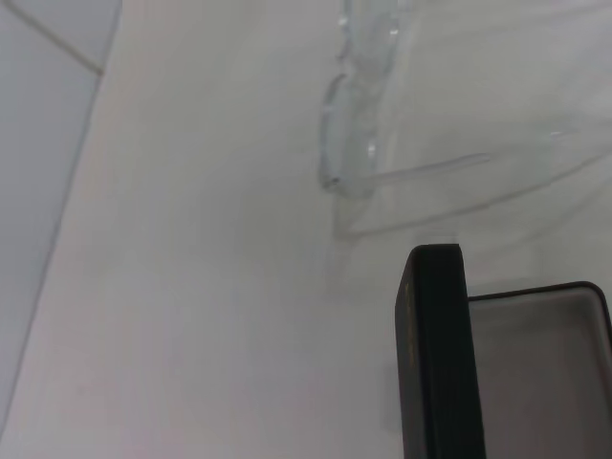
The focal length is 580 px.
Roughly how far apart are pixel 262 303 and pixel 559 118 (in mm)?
200

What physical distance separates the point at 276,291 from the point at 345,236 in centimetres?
5.6

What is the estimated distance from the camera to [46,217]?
476 mm

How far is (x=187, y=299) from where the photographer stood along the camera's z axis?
0.40m

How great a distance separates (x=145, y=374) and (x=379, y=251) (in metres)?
0.19

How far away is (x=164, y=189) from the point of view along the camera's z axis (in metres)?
0.45

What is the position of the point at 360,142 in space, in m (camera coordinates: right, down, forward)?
(0.039, -0.057, 0.367)

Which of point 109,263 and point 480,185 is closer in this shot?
point 480,185

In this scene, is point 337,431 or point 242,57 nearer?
point 337,431

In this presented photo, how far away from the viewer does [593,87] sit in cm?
30.2

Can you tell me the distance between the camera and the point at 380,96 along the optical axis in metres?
0.37

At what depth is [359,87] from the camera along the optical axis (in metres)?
0.38

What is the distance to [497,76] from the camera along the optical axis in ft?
1.09

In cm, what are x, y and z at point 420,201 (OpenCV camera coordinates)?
(6.9, -1.8, 33.2)

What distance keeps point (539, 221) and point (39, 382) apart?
0.38 m

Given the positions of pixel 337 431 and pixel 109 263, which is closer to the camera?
pixel 337 431

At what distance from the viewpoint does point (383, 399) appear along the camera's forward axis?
1.011ft

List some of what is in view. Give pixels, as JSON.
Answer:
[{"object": "clear glasses", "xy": [359, 115]}]
